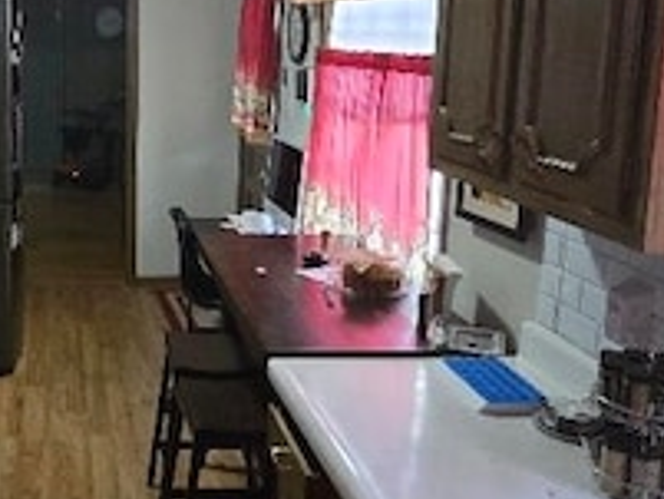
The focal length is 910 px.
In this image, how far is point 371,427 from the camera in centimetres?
188

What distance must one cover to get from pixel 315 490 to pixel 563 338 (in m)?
0.70

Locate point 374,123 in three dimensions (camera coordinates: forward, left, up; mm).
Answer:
(3144, -116, 425)

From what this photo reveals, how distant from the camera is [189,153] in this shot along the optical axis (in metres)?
5.46

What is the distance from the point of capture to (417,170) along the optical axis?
9.65ft

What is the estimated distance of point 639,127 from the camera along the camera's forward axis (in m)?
1.39

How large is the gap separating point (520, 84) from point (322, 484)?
32.6 inches

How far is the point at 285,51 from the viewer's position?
432cm

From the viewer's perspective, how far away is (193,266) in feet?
12.4

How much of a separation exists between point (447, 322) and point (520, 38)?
1.04 m

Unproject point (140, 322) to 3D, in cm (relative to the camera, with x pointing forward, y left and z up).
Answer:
(492, 106, -40)

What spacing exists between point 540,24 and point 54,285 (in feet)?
14.3

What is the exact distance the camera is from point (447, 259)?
276 centimetres

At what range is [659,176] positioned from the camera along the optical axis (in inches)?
54.3

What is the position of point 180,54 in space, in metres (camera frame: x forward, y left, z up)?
(5.30, 0.91, 1.16)

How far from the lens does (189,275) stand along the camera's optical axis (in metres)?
3.82
